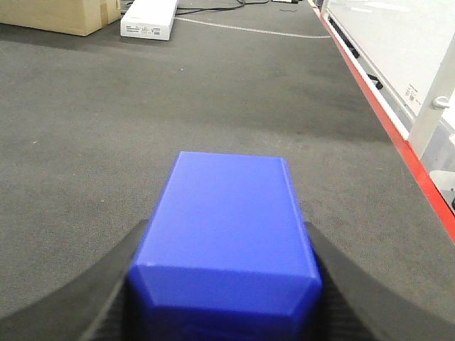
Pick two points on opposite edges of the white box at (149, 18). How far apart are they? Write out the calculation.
Physical size ≈ 14.4 cm
Opposite edges: (124, 16), (173, 20)
Size in pixels = √((173 − 124)² + (20 − 16)²) = 49 px
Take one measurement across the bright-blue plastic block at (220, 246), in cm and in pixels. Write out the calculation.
Physical size ≈ 4.4 cm
Opposite edges: (139, 246), (310, 246)
Size in pixels = 310 − 139 = 171 px
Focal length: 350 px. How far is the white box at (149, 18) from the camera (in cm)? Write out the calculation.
Distance from the camera = focal length × physical size ÷ size in pixels = 350 × 14.4 ÷ 49 = 102.9 cm
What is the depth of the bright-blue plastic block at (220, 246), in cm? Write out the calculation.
Distance from the camera = focal length × physical size ÷ size in pixels = 350 × 4.4 ÷ 171 = 9.0 cm
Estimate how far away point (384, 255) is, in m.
0.441
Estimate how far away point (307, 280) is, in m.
0.083
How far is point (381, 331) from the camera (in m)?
0.064
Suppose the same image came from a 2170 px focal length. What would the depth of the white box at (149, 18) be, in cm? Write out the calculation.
Distance from the camera = focal length × physical size ÷ size in pixels = 2170 × 14.4 ÷ 49 = 637.7 cm
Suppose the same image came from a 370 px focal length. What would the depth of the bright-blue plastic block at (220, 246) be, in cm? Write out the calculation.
Distance from the camera = focal length × physical size ÷ size in pixels = 370 × 4.4 ÷ 171 = 9.5 cm
